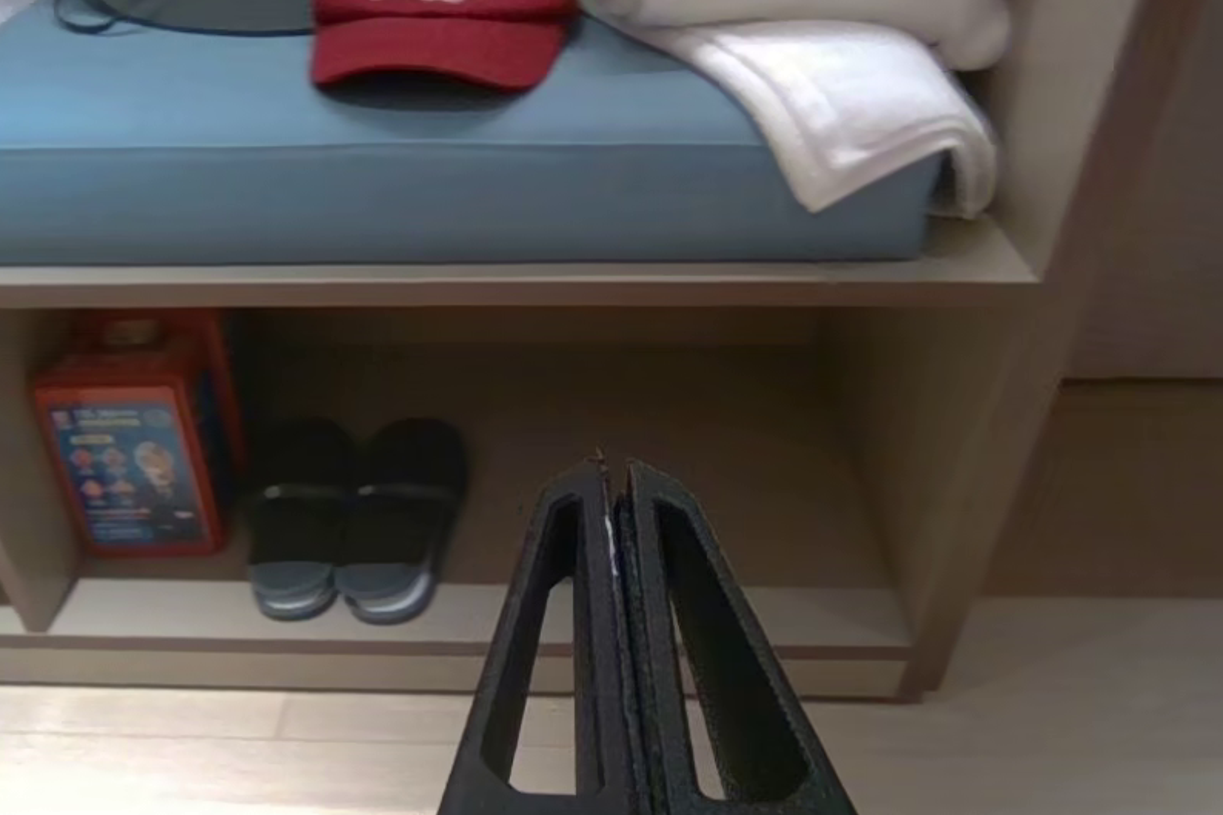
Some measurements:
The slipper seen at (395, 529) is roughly 0.097 m across.
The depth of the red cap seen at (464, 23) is 0.666 m.
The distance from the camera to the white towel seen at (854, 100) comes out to 0.609 m.
